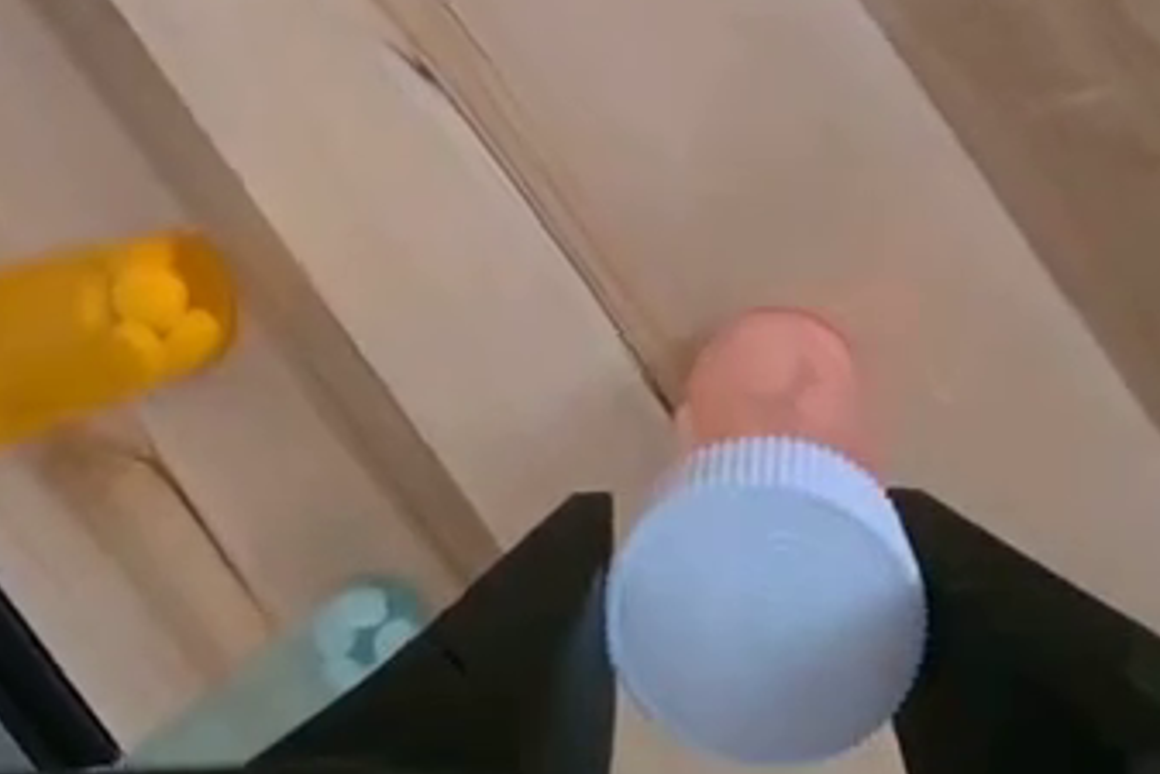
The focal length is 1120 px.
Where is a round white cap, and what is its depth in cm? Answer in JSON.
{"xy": [762, 576], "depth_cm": 8.7}
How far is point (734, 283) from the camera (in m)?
0.15
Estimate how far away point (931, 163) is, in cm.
14.0
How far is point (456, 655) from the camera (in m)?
0.07
